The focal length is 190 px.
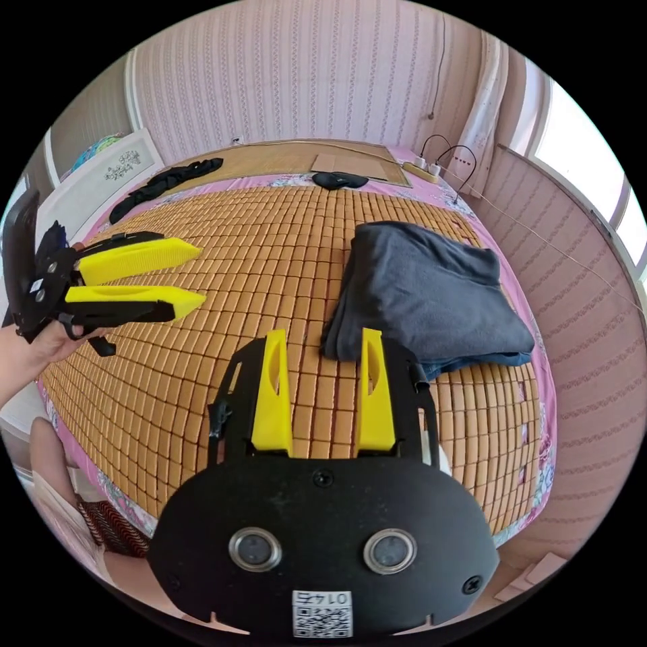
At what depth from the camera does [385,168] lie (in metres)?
0.62

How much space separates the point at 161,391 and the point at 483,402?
1.608 feet

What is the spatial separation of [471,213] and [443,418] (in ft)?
2.44

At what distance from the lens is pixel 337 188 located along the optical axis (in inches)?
18.63

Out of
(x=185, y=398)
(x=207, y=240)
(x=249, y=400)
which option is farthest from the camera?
(x=207, y=240)

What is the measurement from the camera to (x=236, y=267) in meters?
0.32

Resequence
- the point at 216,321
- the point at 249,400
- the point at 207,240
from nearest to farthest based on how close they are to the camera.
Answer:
1. the point at 249,400
2. the point at 216,321
3. the point at 207,240

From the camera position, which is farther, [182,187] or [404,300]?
[182,187]

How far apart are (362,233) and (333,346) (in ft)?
0.67

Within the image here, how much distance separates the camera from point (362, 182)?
0.49m

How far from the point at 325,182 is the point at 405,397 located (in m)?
0.64

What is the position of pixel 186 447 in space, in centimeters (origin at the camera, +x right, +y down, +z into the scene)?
(-18.2, 15.3, 18.2)

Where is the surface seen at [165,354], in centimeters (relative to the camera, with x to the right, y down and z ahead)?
(-25.4, 3.7, 23.8)

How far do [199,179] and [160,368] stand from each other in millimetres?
912

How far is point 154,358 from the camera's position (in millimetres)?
233

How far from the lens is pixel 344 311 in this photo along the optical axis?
25.9cm

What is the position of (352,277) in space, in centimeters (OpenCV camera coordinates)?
(4.3, -8.4, 28.4)

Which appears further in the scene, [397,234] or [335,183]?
[335,183]

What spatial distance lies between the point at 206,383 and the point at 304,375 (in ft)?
0.45

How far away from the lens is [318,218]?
392 mm

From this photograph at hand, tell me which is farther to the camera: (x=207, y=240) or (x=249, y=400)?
(x=207, y=240)

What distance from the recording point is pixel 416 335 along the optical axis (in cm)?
20.5

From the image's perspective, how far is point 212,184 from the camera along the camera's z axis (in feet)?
1.77
